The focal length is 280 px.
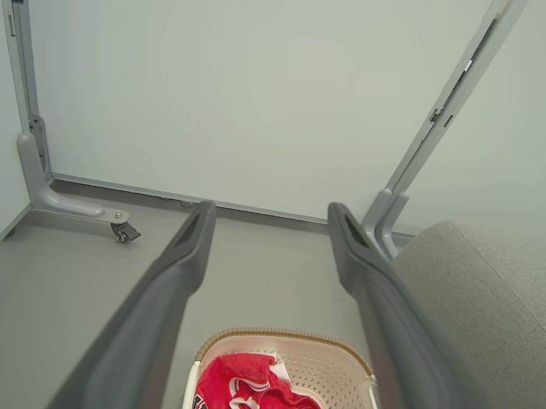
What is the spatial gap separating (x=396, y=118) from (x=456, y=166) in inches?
11.05

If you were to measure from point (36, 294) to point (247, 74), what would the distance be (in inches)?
25.35

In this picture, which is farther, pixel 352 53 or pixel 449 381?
pixel 352 53

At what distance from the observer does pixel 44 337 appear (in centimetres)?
48.4

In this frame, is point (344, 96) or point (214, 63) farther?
point (344, 96)

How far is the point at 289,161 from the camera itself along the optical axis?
0.771 m

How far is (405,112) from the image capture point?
28.85 inches

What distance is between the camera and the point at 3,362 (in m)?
0.435

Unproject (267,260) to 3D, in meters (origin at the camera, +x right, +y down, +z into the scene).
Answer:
(-0.015, 0.160, 0.804)

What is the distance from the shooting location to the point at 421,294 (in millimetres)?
598

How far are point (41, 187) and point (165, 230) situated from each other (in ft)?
0.996

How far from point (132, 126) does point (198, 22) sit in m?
0.284

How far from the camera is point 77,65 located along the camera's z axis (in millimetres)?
563

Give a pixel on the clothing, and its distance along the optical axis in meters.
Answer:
(246, 386), 0.452 meters

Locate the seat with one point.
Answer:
(496, 307)

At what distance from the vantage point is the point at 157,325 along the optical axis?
0.063 metres

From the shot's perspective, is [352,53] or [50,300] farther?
[352,53]

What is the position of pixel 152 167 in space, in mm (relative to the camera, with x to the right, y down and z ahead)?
(-319, -97, 730)

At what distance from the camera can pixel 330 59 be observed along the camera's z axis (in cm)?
63.2

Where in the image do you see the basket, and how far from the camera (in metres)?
(320, 358), 0.507 metres
